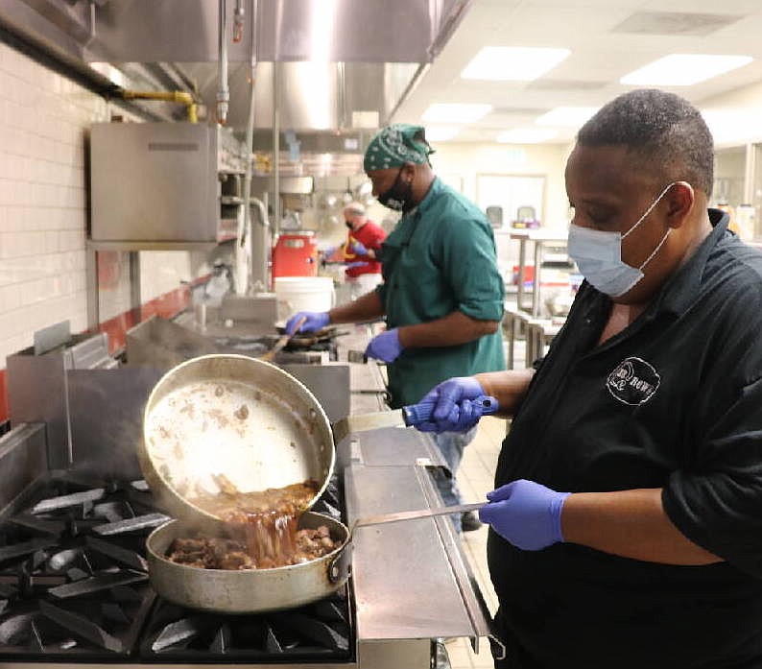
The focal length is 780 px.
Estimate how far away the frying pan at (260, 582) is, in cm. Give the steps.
Opposite edges: (148, 571), (350, 559)
Real span ≈ 31.0 cm
Span in the image = √((350 − 148)² + (571 − 559)²) = 202 px
Depth = focal length × real span / span in the image = 780 × 31.0 / 202 = 119.7 cm
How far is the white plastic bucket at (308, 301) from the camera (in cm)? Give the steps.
Opposite edges: (275, 296), (335, 296)
Real span ≈ 34.9 cm
Span in the image = 335 − 275 = 60 px
Depth = focal length × real span / span in the image = 780 × 34.9 / 60 = 453.7 cm
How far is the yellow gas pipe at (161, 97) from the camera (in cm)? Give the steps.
Opposite edges: (123, 89), (199, 116)
Real span ≈ 33.1 cm
Span in the image = √((199 − 123)² + (116 − 89)²) = 81 px
Depth = focal length × real span / span in the image = 780 × 33.1 / 81 = 318.7 cm
